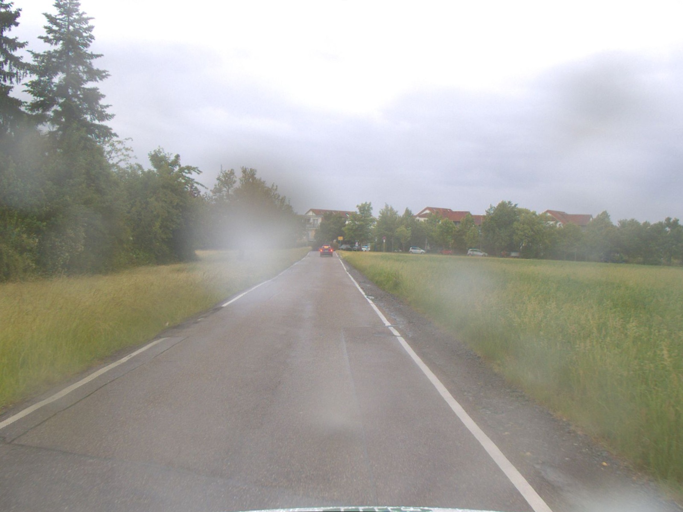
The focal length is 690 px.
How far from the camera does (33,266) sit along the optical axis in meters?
28.4

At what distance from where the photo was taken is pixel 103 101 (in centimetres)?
3728

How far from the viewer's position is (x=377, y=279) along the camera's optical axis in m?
32.9

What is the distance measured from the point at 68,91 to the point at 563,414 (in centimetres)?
3412

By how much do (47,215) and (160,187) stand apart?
1841 cm

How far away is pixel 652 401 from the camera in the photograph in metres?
5.98

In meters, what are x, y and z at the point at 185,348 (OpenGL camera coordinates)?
(-2.44, -1.39, -10.80)

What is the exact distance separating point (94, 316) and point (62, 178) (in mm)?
23517

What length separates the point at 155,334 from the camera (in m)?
13.1

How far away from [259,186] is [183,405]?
56.1m

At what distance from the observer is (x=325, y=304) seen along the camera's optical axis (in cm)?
1950

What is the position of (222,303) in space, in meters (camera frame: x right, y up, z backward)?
(-3.49, -1.33, -20.16)

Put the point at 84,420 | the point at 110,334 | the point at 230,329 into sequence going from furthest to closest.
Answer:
1. the point at 230,329
2. the point at 110,334
3. the point at 84,420

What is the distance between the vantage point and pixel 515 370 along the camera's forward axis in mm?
8701

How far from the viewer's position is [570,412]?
22.2 ft

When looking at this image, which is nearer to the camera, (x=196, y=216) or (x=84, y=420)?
(x=84, y=420)

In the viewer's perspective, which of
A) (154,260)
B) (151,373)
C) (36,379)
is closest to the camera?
(36,379)

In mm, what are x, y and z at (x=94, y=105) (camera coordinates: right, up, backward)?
(-12552, 7318, -35024)

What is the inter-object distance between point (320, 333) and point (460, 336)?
8.47 ft

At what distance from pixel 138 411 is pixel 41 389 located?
201cm

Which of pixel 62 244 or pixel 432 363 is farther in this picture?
pixel 62 244

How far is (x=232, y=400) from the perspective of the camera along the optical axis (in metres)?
7.05

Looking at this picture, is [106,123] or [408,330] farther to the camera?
[106,123]
